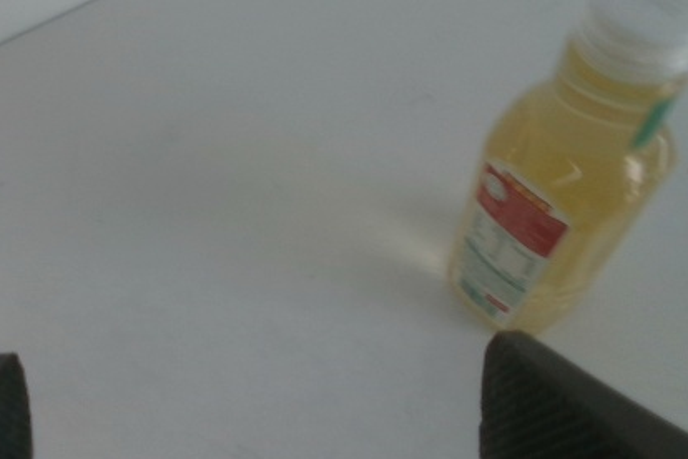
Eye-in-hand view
the bottle near (579,157) z-depth ... 27.1 centimetres
the bottle near (579,157) left/right from fingers ... 11.8 centimetres to the right
